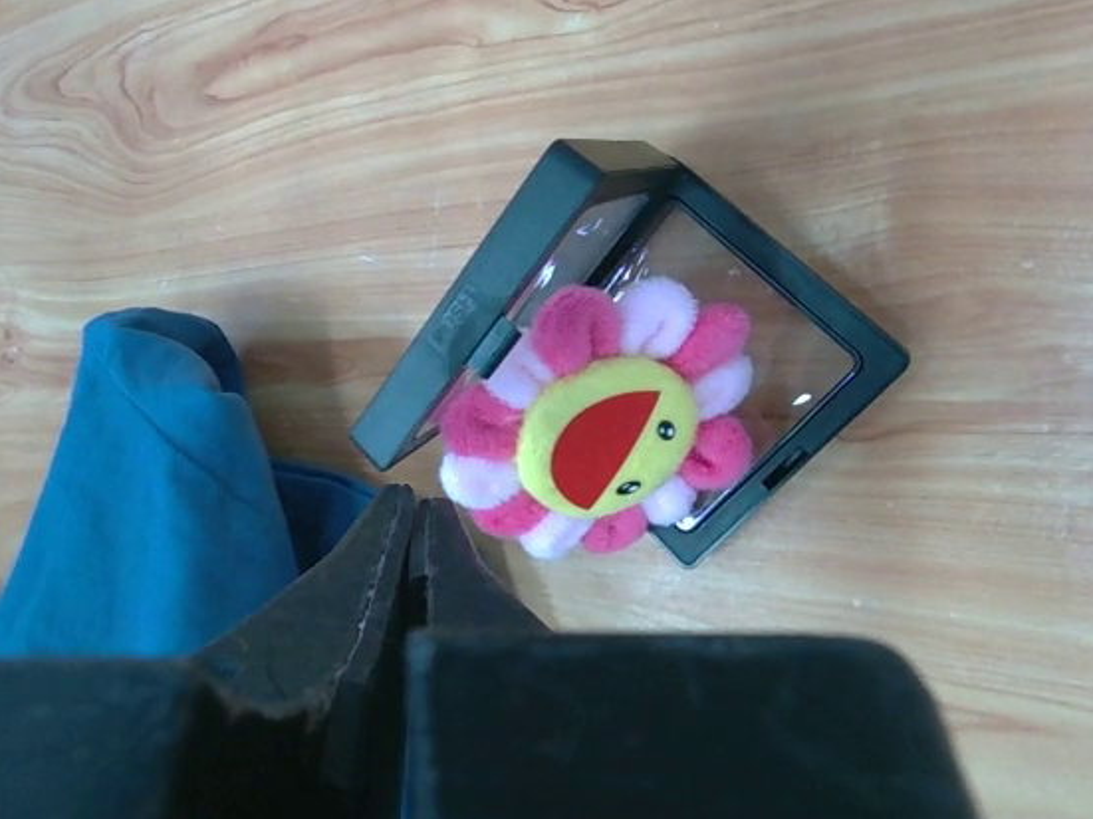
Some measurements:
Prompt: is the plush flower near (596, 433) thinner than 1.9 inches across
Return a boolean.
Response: false

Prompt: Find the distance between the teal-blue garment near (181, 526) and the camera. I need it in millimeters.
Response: It's 203 millimeters away.

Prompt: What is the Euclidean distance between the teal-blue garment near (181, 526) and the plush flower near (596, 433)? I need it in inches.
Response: Roughly 4.0 inches.

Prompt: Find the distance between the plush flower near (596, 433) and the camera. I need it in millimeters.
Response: Roughly 171 millimeters from the viewpoint.

